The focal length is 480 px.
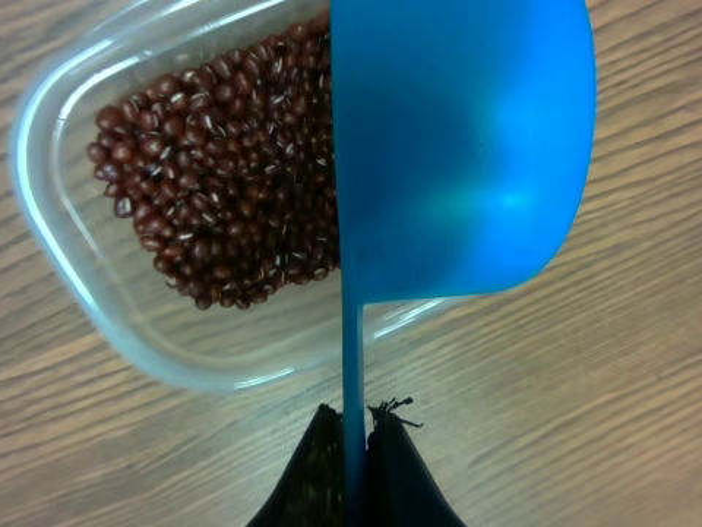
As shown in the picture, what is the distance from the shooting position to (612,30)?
215 mm

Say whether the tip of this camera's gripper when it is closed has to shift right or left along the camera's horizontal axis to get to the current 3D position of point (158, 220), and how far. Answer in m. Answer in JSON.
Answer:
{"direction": "left", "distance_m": 0.070}

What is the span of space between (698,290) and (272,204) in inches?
10.08

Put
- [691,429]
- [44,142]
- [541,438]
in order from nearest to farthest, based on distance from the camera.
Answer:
[44,142]
[541,438]
[691,429]

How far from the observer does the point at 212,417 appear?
0.246 m

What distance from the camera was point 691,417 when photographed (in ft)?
1.001

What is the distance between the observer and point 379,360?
0.252 metres

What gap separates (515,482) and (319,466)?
277mm

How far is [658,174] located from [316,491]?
0.259m

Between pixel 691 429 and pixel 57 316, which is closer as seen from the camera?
pixel 57 316

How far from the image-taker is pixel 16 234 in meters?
0.204

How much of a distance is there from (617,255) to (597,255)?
13 millimetres

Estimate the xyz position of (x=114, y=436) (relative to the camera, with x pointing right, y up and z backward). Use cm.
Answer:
(-11.8, -8.7, -24.1)

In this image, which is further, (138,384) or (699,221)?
(699,221)

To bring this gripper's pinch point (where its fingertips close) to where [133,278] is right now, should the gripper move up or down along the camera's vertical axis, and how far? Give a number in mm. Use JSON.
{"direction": "up", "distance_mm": 28}

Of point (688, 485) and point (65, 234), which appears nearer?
point (65, 234)

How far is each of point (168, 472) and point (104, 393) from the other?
56mm

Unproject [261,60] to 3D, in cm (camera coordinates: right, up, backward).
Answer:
(-3.1, 7.0, -16.5)

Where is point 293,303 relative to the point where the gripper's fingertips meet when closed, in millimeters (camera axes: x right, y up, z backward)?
(-32, 15, -138)

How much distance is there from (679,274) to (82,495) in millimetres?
348

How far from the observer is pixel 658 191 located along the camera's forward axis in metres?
0.246

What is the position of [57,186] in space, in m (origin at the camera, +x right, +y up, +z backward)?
(-0.121, 0.032, -0.200)

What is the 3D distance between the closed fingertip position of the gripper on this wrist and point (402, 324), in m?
0.154

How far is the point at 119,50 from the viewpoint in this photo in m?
0.188

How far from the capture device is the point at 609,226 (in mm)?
248

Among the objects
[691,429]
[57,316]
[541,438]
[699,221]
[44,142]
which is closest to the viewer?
[44,142]

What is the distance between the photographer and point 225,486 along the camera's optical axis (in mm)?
261
